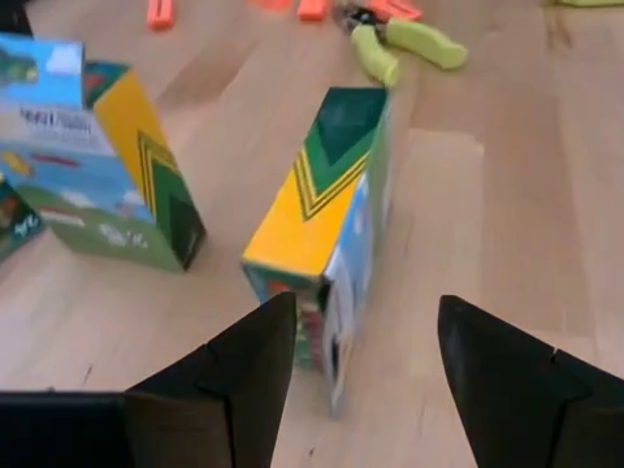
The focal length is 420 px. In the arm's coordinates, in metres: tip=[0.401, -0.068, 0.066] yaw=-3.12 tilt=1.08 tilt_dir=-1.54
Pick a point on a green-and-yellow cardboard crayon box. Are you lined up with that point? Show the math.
Green-and-yellow cardboard crayon box: pixel (52, 111)
Spot straight below the gripper: (357, 412)
Gap right in the picture ≈ -0.103 m
Gap up in the picture ≈ 0.068 m
Picture right, in the arm's axes = (cos(yaw), sin(yaw)) = (cos(-3.12), sin(-3.12)) = (-1.000, -0.022)
Picture up, in the arm's axes = (-sin(yaw), cos(yaw)) = (0.022, -1.000)
Move = gap right × picture right + gap up × picture up = -0.103 × (-1.000, -0.022) + 0.068 × (0.022, -1.000) = (0.104, -0.066) m
New position = tip + move = (0.401, -0.068) + (0.104, -0.066) = (0.505, -0.134) m
Distance to move = √(0.104² + (-0.066)²) = 0.123 m
Lined up (within 0.02 m)? 0.123 ≥ 0.02, so no
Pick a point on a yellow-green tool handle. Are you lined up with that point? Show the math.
Yellow-green tool handle: pixel (414, 37)
Spot straight below the gripper: (357, 412)
Gap right in the picture ≈ 0.056 m
Gap up in the picture ≈ 0.276 m
Picture right, in the arm's axes = (cos(yaw), sin(yaw)) = (cos(-3.12), sin(-3.12)) = (-1.000, -0.022)
Picture up, in the arm's axes = (-sin(yaw), cos(yaw)) = (0.022, -1.000)
Move = gap right × picture right + gap up × picture up = 0.056 × (-1.000, -0.022) + 0.276 × (0.022, -1.000) = (-0.050, -0.277) m
New position = tip + move = (0.401, -0.068) + (-0.050, -0.277) = (0.351, -0.345) m
Distance to move = √((-0.050)² + (-0.277)²) = 0.281 m
Lined up (within 0.02 m)? 0.281 ≥ 0.02, so no
